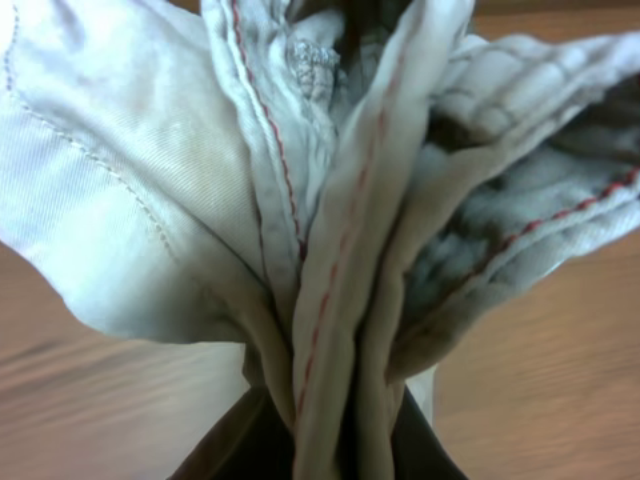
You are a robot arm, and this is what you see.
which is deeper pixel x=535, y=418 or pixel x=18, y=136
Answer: pixel x=535, y=418
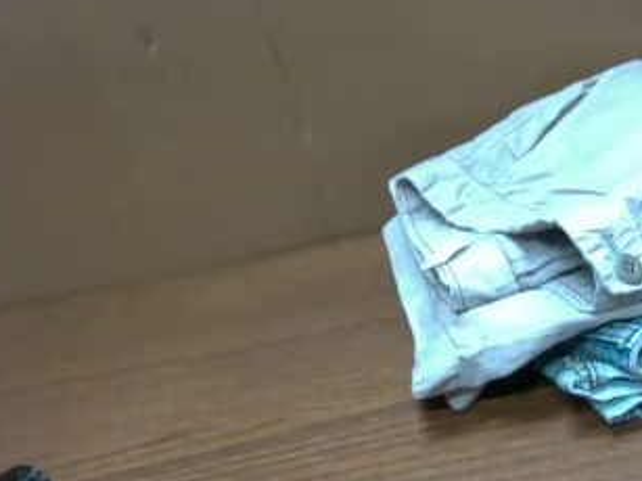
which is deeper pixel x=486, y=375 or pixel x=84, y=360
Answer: pixel x=84, y=360
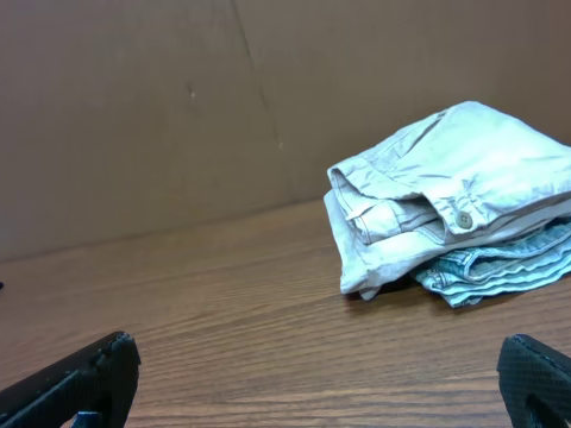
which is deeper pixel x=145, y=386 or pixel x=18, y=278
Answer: pixel x=18, y=278
